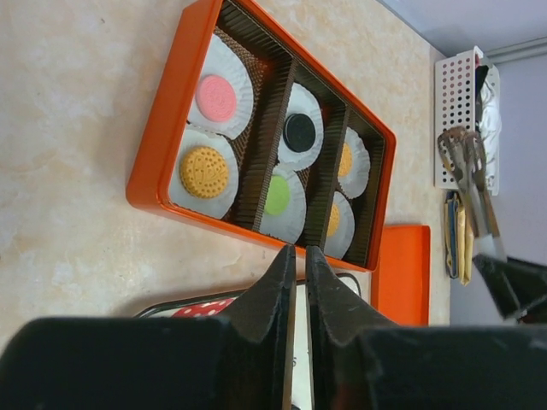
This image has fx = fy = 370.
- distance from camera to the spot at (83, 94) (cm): 28.7
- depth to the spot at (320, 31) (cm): 48.7
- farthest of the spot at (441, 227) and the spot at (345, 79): spot at (441, 227)
